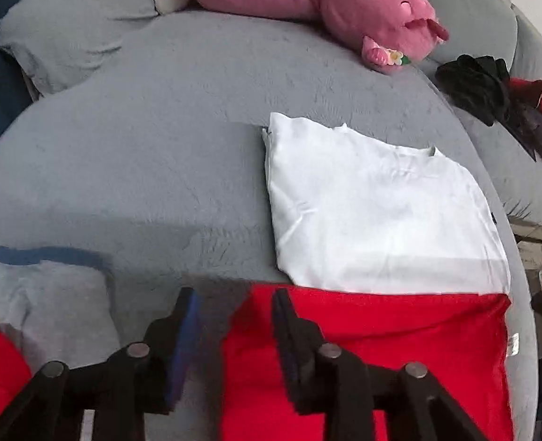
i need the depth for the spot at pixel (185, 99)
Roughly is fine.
about 30 centimeters
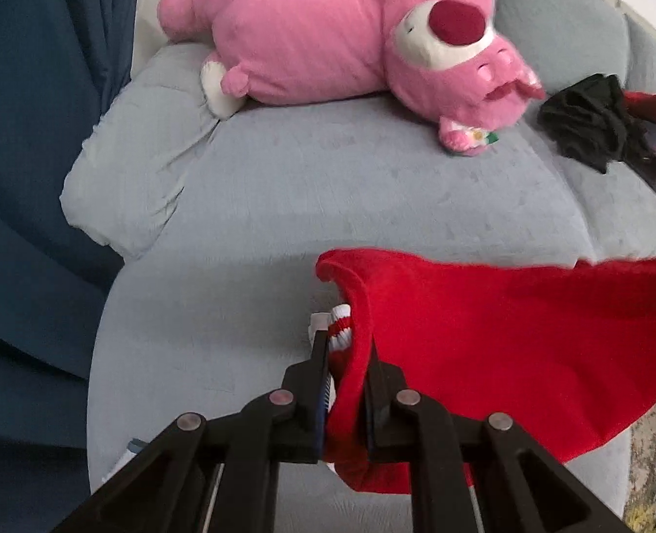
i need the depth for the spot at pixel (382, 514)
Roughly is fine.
about 21 centimeters
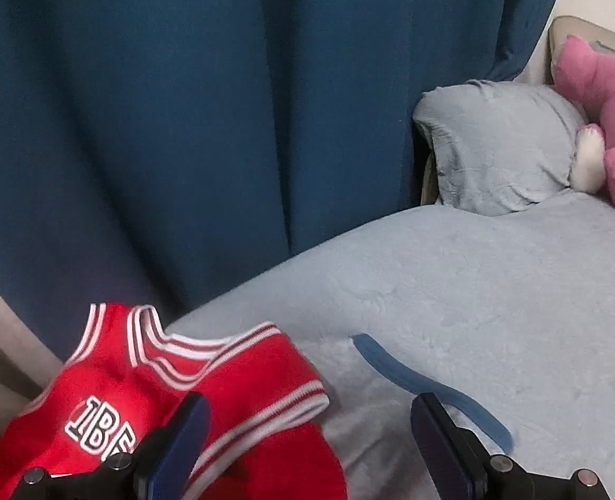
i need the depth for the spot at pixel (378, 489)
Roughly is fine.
about 12 centimeters
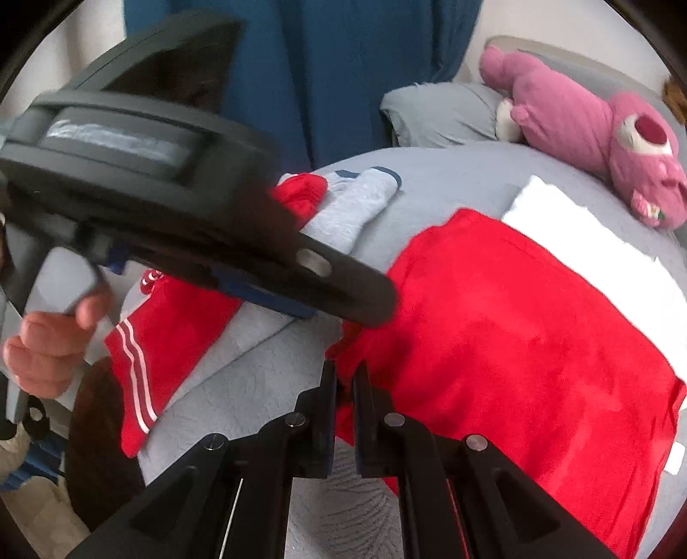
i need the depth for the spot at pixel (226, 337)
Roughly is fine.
about 19 centimeters
